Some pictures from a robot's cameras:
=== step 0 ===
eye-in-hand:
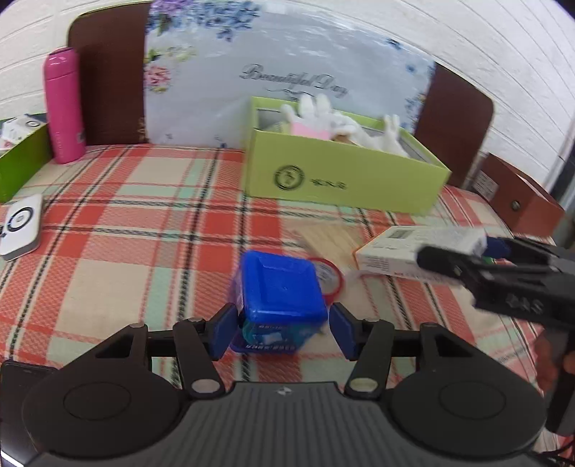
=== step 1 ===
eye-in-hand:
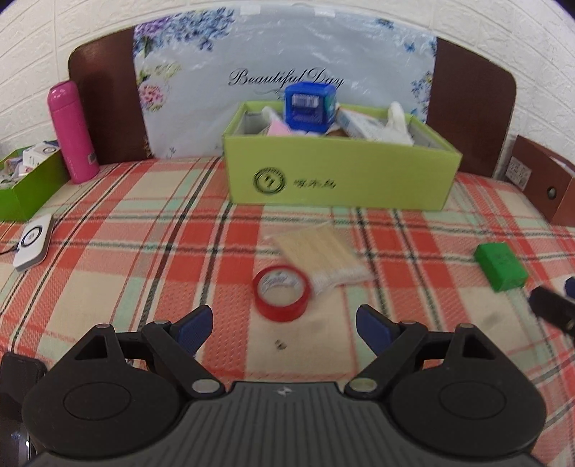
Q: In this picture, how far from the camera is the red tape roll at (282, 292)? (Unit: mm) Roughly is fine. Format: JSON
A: {"estimate_mm": 211}
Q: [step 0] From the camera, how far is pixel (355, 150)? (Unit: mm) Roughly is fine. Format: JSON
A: {"estimate_mm": 288}
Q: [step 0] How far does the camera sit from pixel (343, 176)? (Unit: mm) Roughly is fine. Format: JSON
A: {"estimate_mm": 315}
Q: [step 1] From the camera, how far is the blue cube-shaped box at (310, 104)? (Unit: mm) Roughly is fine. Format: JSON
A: {"estimate_mm": 280}
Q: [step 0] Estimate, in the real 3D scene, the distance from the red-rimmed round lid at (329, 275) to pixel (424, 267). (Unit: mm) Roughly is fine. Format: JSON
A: {"estimate_mm": 96}
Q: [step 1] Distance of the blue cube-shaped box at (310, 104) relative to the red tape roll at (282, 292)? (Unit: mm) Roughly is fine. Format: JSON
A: {"estimate_mm": 214}
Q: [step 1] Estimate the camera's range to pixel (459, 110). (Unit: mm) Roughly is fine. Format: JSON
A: {"estimate_mm": 357}
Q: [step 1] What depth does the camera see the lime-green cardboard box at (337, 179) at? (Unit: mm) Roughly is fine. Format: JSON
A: {"estimate_mm": 288}
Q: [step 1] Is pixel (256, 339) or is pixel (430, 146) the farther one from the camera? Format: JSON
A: {"estimate": "pixel (430, 146)"}
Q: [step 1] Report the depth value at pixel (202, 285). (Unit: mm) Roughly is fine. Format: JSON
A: {"estimate_mm": 230}
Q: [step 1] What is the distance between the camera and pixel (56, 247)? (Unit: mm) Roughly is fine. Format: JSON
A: {"estimate_mm": 249}
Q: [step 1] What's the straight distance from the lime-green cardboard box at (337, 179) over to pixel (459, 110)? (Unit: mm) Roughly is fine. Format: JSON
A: {"estimate_mm": 311}
